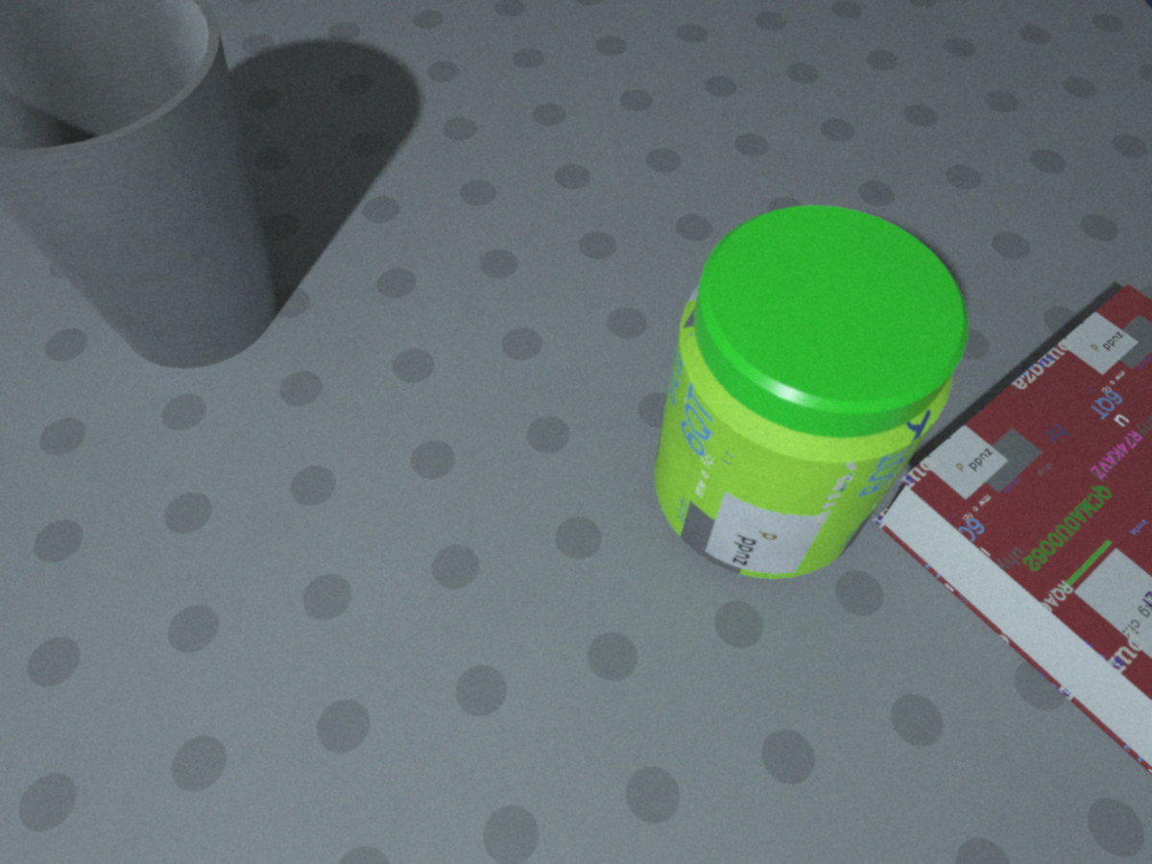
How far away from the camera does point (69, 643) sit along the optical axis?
275 millimetres

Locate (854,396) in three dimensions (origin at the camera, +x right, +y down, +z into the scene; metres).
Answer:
(0.064, -0.008, 0.205)

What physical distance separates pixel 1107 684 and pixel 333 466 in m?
0.251

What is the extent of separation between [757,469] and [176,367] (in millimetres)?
221

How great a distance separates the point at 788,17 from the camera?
1.466 ft

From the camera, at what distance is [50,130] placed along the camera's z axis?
0.295m

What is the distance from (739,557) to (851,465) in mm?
64

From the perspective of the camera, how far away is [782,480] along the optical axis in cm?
23.0

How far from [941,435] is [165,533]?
0.889 ft

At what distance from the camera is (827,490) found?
231mm

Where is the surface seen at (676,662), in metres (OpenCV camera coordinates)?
(0.031, 0.071, 0.274)

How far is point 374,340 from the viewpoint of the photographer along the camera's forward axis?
0.338m

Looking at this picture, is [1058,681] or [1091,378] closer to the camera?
[1058,681]

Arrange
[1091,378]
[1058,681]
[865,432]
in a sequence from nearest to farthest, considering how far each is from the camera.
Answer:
[865,432] → [1058,681] → [1091,378]

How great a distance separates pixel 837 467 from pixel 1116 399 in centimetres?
13.5

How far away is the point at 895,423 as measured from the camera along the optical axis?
214 mm

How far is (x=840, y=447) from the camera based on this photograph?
0.218m

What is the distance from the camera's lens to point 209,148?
260 mm

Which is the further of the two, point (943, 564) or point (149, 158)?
point (943, 564)

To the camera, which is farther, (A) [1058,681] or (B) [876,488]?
(A) [1058,681]

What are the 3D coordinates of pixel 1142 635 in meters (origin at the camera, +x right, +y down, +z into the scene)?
(0.160, 0.057, 0.251)

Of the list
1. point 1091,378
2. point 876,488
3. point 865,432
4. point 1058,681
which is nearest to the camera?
point 865,432

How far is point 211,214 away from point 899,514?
23.8 centimetres
